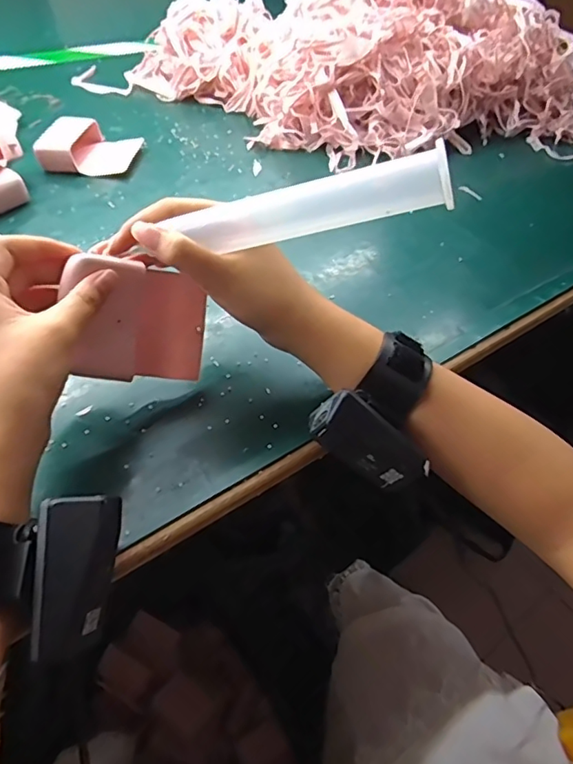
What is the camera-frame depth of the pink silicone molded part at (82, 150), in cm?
54.7
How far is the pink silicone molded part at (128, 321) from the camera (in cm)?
33.1
